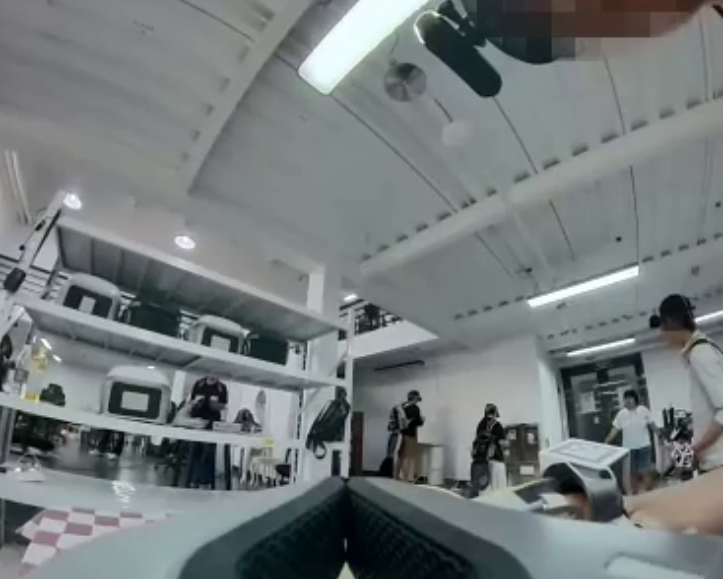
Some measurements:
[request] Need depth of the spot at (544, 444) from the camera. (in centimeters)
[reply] About 424.7 centimeters from the camera.
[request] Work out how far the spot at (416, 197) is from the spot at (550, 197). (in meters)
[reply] Estimated: 1.150 meters.
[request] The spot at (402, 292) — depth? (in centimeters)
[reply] The spot at (402, 292) sits about 410.0 centimeters away.
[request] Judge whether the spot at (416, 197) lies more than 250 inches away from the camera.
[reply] no
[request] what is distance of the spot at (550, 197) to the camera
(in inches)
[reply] Looks like 91.0 inches.
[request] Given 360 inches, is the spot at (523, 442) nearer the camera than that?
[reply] yes
